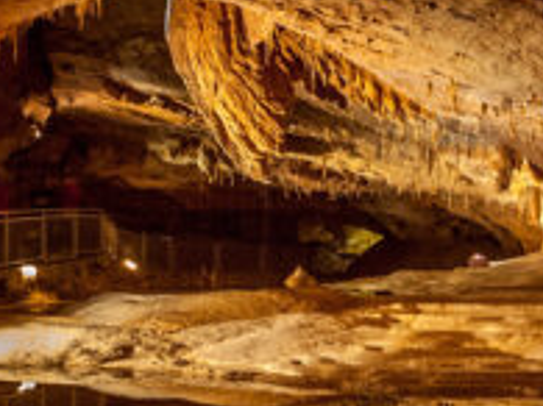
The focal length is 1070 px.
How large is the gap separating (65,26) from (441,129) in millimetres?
5632

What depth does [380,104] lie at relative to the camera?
39.9 ft

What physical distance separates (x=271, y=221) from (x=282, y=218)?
36 cm

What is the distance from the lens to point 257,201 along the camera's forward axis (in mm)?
25588

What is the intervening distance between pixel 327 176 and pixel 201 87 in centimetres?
736

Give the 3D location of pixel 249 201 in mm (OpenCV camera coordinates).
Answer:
(-552, -38, 25488)

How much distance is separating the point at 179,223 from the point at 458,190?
32.7 ft

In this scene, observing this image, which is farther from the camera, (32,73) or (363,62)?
(32,73)

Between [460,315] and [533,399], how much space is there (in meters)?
4.05

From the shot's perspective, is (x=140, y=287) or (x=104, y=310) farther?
(x=140, y=287)

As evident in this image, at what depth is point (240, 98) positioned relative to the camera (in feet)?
39.5

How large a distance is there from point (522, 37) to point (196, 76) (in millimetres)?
5004

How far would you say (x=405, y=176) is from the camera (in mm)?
18071

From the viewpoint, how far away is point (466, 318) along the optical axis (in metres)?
10.8

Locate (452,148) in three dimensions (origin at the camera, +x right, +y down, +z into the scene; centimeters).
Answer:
(238, -73, 1449)

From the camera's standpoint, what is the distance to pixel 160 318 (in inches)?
448

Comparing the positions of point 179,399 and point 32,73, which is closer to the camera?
point 179,399

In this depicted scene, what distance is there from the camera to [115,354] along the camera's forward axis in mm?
9032

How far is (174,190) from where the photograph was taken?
2405cm

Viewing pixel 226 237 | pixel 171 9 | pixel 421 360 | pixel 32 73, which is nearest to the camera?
pixel 421 360

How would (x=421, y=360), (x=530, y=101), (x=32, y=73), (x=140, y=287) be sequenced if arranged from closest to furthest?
(x=421, y=360) → (x=530, y=101) → (x=32, y=73) → (x=140, y=287)

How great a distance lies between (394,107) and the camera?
12212 millimetres

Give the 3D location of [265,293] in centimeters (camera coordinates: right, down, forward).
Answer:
(-8, 108, 1289)
